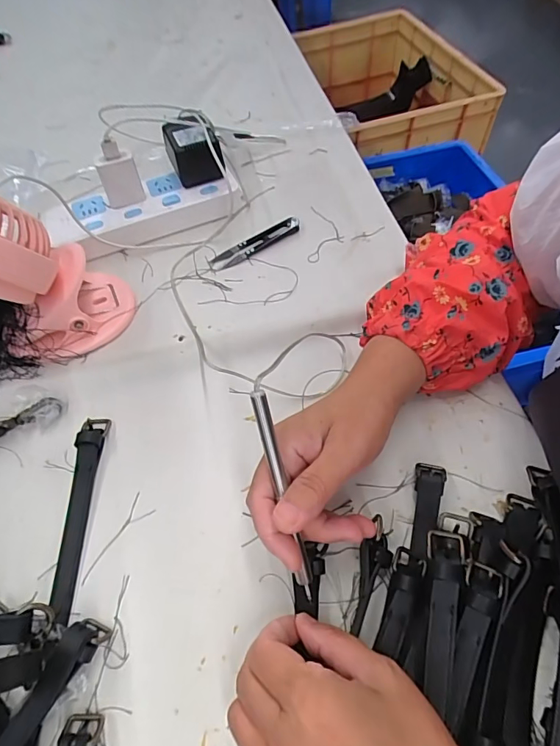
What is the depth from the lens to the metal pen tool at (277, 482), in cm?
26.8
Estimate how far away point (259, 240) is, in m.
0.468
